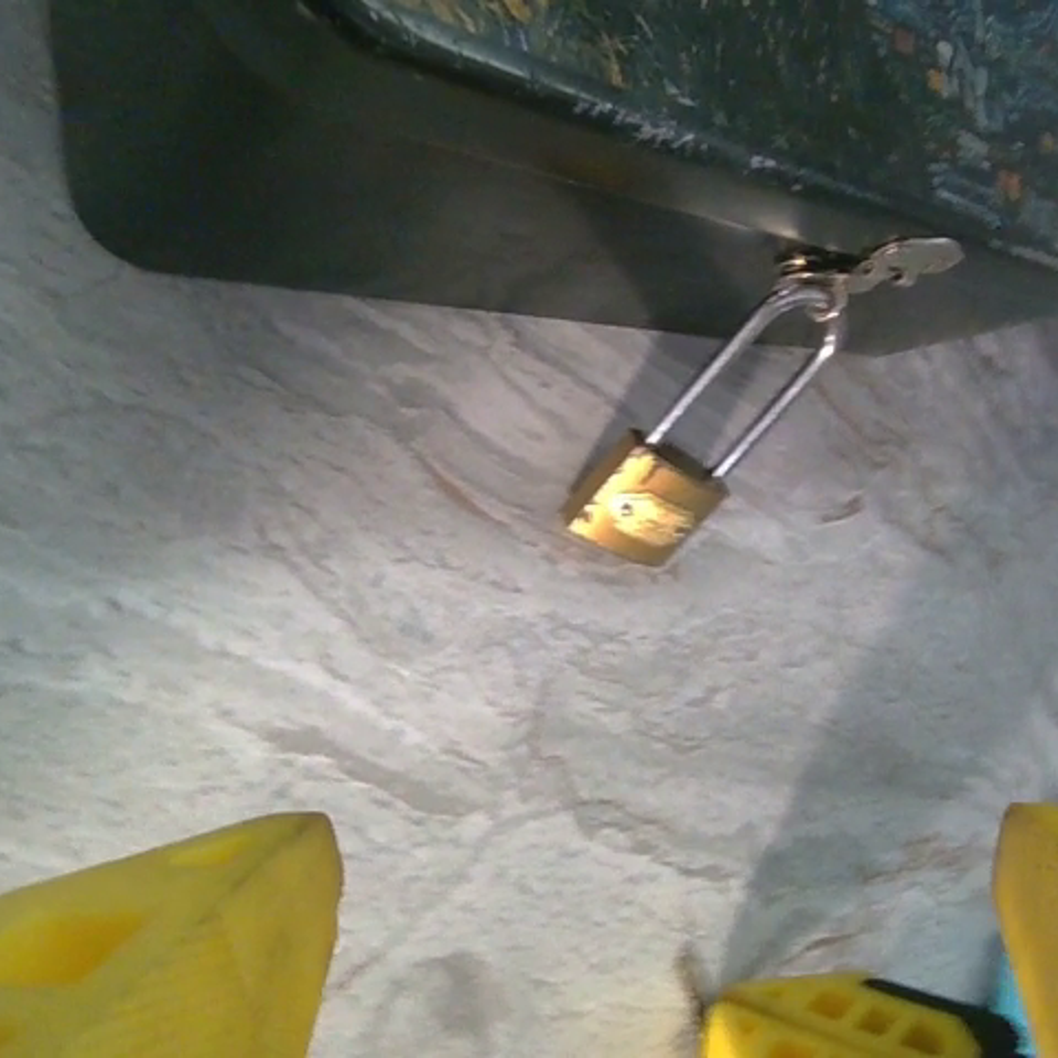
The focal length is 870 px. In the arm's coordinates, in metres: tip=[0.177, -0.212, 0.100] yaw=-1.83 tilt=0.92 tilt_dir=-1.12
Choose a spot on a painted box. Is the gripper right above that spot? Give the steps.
Painted box: at (596, 87)
Where the gripper would land: (319, 758)
Offset right in the picture: about -0.007 m (as if seen from straight overhead; perspective puts the point's pixel right of the landing spot)
Offset up in the picture: about 0.085 m
Picture right, in the arm's axes = (cos(yaw), sin(yaw)) = (cos(-1.83), sin(-1.83)) = (-0.256, -0.967)
Picture up, in the arm's axes = (-sin(yaw), cos(yaw)) = (0.967, -0.256)
Move = offset right * picture right + offset up * picture up = -0.007 * (-0.256, -0.967) + 0.085 * (0.967, -0.256) = (0.084, -0.015) m
Target = tip + move = (0.177, -0.212) + (0.084, -0.015) = (0.261, -0.227) m
Length of the move = sqrt(0.084^2 + (-0.015)^2) = 0.085 m
Lined up (within 0.02 m)? 0.085 >= 0.02, so no
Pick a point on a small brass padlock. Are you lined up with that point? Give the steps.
Small brass padlock: at (642, 497)
Where the gripper would land: (319, 758)
Offset right in the picture: about 0.061 m
Offset up in the picture: about 0.051 m
Picture right, in the arm's axes = (cos(yaw), sin(yaw)) = (cos(-1.83), sin(-1.83)) = (-0.256, -0.967)
Picture up, in the arm's axes = (-sin(yaw), cos(yaw)) = (0.967, -0.256)
Move = offset right * picture right + offset up * picture up = 0.061 * (-0.256, -0.967) + 0.051 * (0.967, -0.256) = (0.034, -0.072) m
Target = tip + move = (0.177, -0.212) + (0.034, -0.072) = (0.211, -0.284) m
Length of the move = sqrt(0.034^2 + (-0.072)^2) = 0.080 m
Lined up (within 0.02 m)? 0.080 >= 0.02, so no
